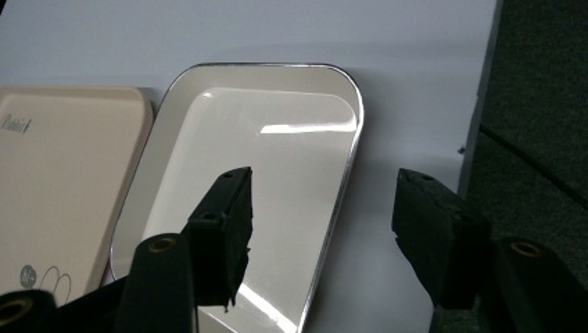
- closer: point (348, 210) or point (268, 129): point (348, 210)
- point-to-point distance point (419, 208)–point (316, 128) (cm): 8.8
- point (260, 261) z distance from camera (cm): 16.0
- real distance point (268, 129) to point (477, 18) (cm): 11.8
